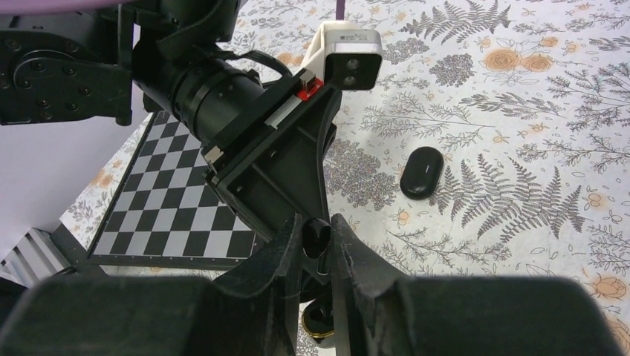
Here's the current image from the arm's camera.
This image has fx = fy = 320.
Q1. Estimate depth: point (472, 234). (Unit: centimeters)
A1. The camera is 32.6 centimeters from point (472, 234).

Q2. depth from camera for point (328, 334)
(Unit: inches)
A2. I'd say 7.1 inches.

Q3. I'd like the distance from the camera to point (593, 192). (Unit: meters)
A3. The camera is 0.305 meters from point (593, 192).

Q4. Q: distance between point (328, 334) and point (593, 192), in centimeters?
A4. About 29.6 centimeters, straight-line.

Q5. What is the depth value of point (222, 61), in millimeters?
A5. Depth: 227 millimeters.

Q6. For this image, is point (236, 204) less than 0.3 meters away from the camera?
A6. Yes

